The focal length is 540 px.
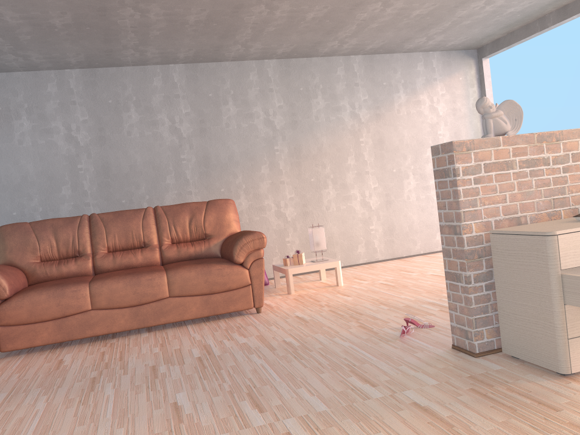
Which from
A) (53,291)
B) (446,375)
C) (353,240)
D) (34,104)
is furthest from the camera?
(353,240)

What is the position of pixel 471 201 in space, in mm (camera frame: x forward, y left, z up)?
(2620, -882, 77)

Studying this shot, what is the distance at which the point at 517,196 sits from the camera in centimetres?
269

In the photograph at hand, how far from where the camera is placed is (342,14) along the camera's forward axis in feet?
16.0

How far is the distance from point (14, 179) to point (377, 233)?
3990 millimetres

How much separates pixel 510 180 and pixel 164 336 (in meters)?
2.58

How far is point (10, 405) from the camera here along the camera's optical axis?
275cm

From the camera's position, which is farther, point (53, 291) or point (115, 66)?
point (115, 66)

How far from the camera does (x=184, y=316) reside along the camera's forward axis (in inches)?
162

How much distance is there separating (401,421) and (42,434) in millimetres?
1523

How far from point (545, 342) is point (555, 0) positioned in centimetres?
422

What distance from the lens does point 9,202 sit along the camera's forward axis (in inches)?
212

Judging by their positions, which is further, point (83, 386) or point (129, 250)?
point (129, 250)

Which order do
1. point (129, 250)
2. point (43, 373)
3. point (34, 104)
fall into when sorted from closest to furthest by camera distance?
1. point (43, 373)
2. point (129, 250)
3. point (34, 104)

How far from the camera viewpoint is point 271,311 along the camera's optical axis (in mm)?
4338

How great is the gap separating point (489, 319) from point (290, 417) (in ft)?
3.70

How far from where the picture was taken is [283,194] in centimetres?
615

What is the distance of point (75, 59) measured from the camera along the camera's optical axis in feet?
17.1

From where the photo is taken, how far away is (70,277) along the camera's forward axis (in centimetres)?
446

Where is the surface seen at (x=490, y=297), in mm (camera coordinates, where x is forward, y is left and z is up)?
(2649, -986, -394)

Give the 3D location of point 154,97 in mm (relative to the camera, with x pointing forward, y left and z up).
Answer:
(5759, 1440, 1284)

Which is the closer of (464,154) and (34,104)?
(464,154)

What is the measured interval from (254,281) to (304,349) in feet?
4.05
